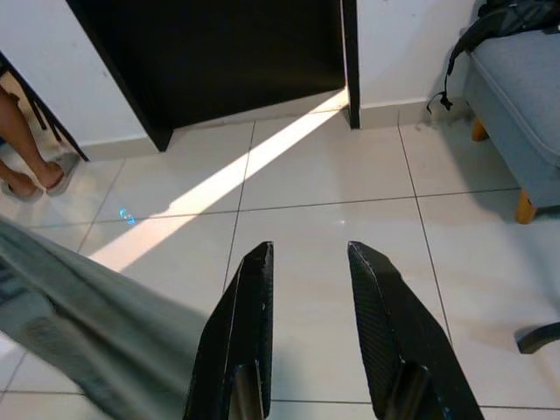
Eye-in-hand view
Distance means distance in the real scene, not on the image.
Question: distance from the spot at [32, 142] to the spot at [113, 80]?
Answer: Roughly 0.454 m.

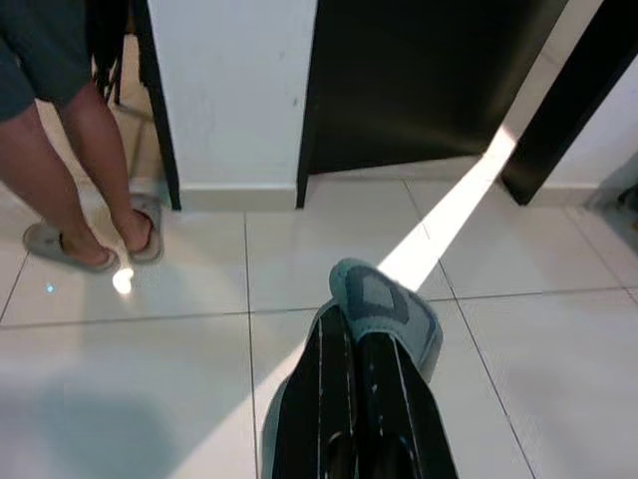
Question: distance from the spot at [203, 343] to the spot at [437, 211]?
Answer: Roughly 0.828 m.

